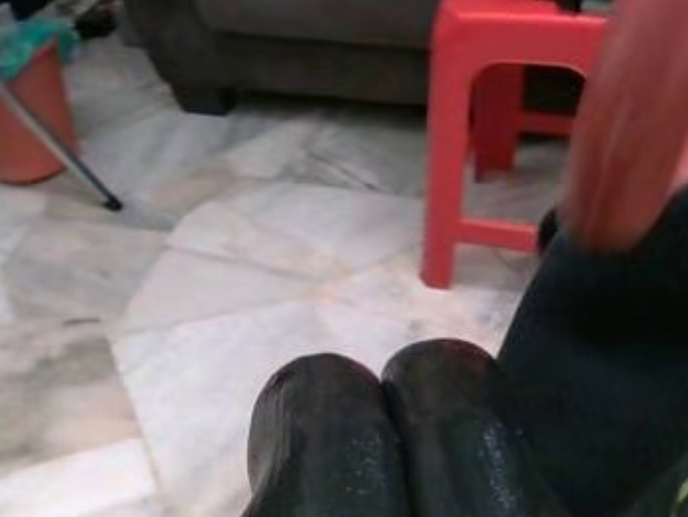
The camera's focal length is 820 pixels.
[request] What depth would a depth sensor at the camera report for the point at (x=178, y=474)? Roughly is fine.
[reply] The estimated depth of the point at (x=178, y=474) from the camera is 1040 mm.
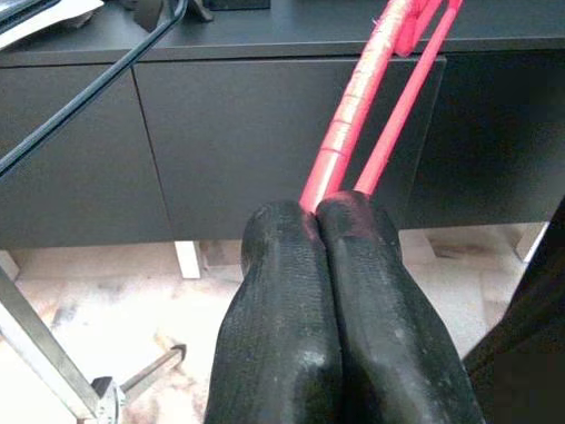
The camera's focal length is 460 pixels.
[request] What depth would a depth sensor at the camera report for the point at (x=394, y=12)? Roughly is fine.
[reply] The estimated depth of the point at (x=394, y=12) from the camera is 115 mm.
